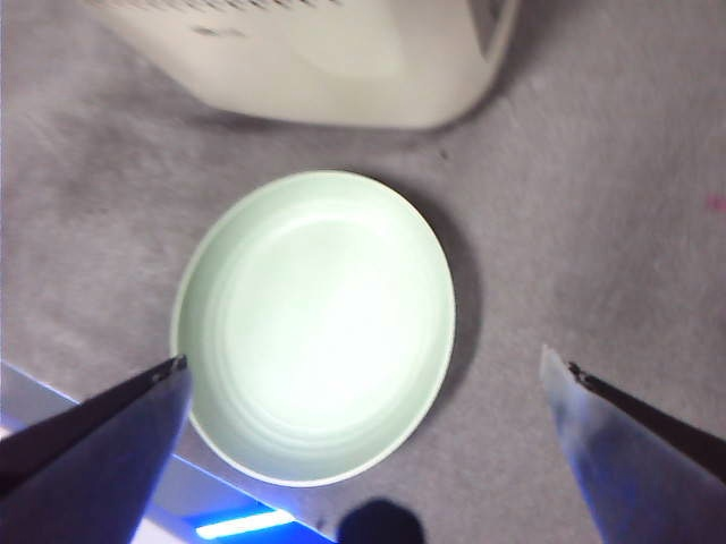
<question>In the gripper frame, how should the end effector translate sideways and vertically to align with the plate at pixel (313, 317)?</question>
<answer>39 millimeters left / 83 millimeters down.</answer>
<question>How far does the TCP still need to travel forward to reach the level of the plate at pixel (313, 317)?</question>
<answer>196 millimeters.</answer>
